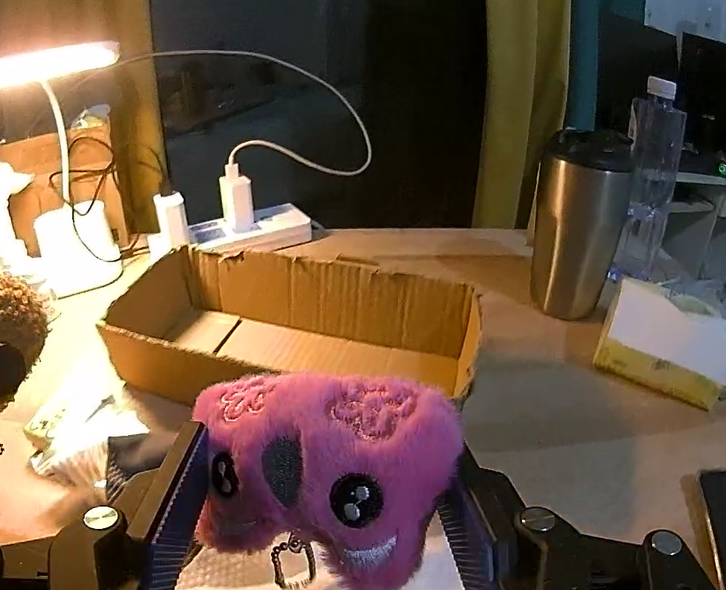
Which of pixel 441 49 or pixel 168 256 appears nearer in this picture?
pixel 168 256

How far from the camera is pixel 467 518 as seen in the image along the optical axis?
82 mm

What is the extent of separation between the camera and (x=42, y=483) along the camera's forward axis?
240mm

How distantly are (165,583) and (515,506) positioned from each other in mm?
67

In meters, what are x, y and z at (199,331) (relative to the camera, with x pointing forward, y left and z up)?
(0.386, 0.144, -0.032)

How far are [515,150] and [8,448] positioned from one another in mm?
981

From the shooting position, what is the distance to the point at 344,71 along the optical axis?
86.8 centimetres

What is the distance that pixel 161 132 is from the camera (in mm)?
576

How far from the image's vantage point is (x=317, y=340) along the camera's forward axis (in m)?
0.384

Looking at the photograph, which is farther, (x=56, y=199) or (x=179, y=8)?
(x=179, y=8)

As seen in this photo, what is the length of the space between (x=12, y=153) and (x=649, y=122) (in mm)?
696

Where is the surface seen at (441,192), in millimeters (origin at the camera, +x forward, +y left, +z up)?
(1064, -188, 242)

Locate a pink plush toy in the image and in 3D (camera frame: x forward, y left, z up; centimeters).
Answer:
(325, 461), at (9.3, 0.8, -3.5)

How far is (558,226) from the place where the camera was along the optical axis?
37.5 cm

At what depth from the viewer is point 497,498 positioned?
0.270 feet

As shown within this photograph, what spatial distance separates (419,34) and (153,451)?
949 millimetres

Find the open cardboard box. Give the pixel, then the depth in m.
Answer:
(302, 334), 0.388 m

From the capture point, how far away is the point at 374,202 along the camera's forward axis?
102.1cm

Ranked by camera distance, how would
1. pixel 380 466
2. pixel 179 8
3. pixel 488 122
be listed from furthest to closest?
1. pixel 488 122
2. pixel 179 8
3. pixel 380 466
